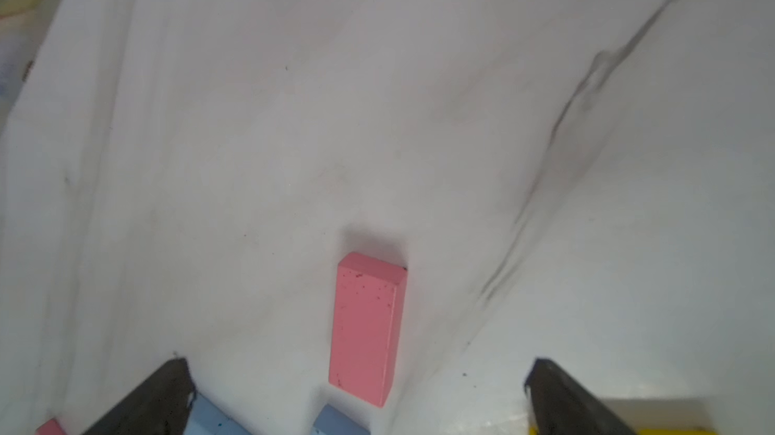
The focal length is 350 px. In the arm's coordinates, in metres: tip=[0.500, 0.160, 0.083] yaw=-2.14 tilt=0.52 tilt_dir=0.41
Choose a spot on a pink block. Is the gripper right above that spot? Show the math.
Pink block: pixel (369, 279)
Spot straight below the gripper: (425, 280)
Gap right in the picture ≈ -0.020 m
Gap up in the picture ≈ 0.002 m
Picture right, in the arm's axes = (cos(yaw), sin(yaw)) = (cos(-2.14), sin(-2.14)) = (-0.539, -0.842)
Picture up, in the arm's axes = (-sin(yaw), cos(yaw)) = (0.842, -0.539)
Move = gap right * picture right + gap up * picture up = -0.020 * (-0.539, -0.842) + 0.002 * (0.842, -0.539) = (0.012, 0.016) m
New position = tip + move = (0.500, 0.160) + (0.012, 0.016) = (0.512, 0.176) m
Distance to move = sqrt(0.012^2 + 0.016^2) = 0.02000 m
Lined up (within 0.02 m)? 0.02000 >= 0.02, so no
